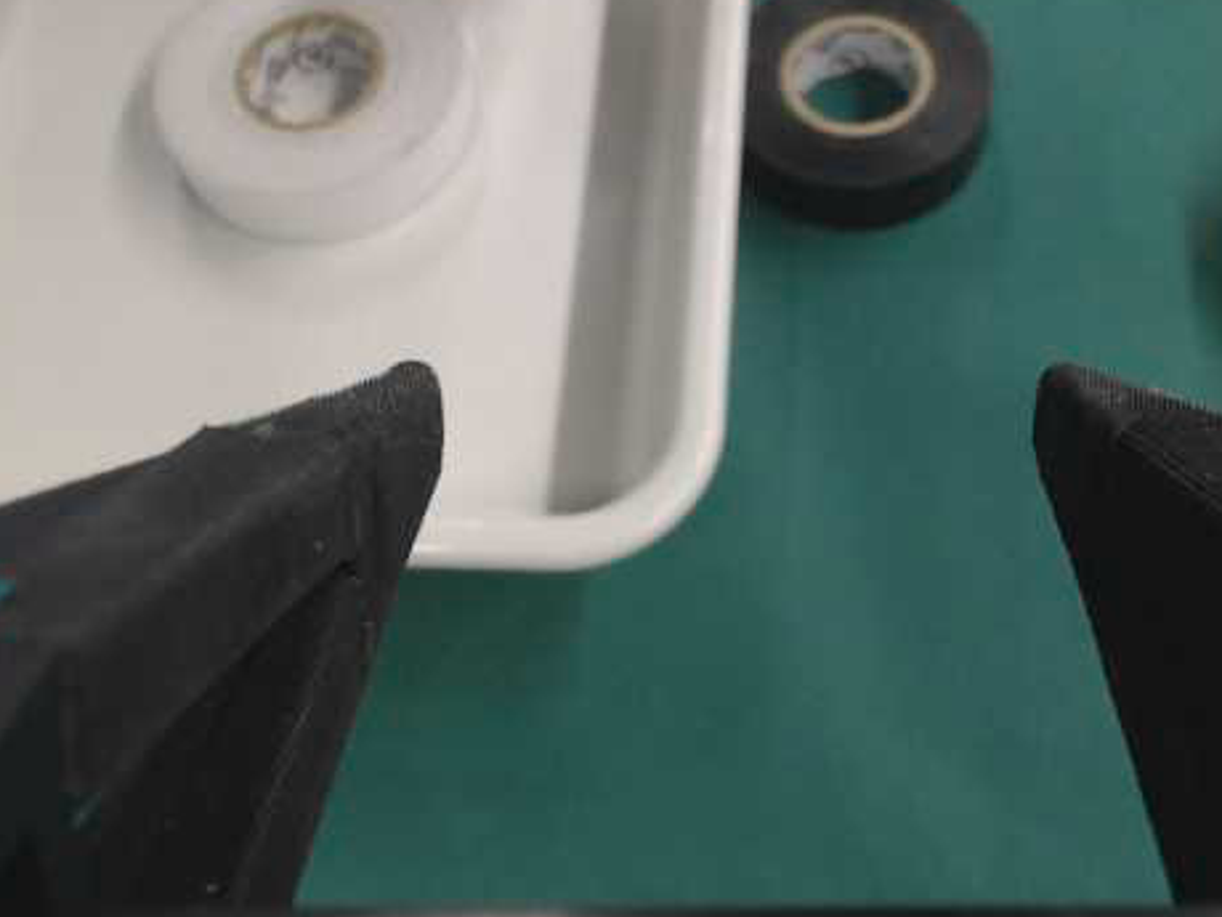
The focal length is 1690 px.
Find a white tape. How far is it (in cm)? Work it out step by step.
Position in the image: (317, 94)
Edges: (187, 177), (460, 23)
Size in the image = √((460 - 187)² + (177 - 23)²) = 313 px
Real size ≈ 7.7 cm
Depth = focal length · real size / size in the image = 1690 · 7.7 / 313 = 41.6 cm
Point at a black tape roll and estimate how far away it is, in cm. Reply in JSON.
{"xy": [883, 171], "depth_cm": 40.0}
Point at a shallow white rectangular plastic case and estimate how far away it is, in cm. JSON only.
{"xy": [81, 317], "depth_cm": 41.2}
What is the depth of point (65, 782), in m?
0.090
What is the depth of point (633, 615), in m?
0.367
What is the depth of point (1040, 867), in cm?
33.6
